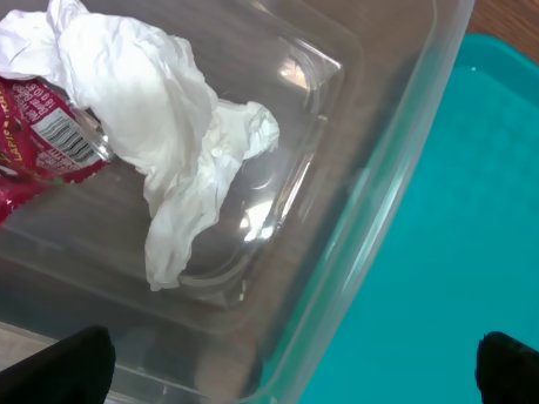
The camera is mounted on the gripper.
### Please report the up or down distance, in the wrist camera image, between the gripper's pointing line and the white napkin at [155, 129]. Round it.
0.03 metres up.

### How deep is the white napkin at [155, 129] relative to the fingertips, in the gripper's pointing direction? Round it.
About 0.09 metres.

### Work out how far left or right the red wrapper at [15, 129] is from the claw. Round it.
0.12 metres left.

### How far forward along the gripper's axis does the red wrapper at [15, 129] sit relative to the gripper's fingertips? Round it.
About 0.10 metres.

### If the gripper were to line up with the white napkin at [155, 129], would it shift left or right?
Left.

### How much should the hand move up or down, in its own frame, to line up with the red wrapper at [15, 129]? Round it.
0.03 metres up.

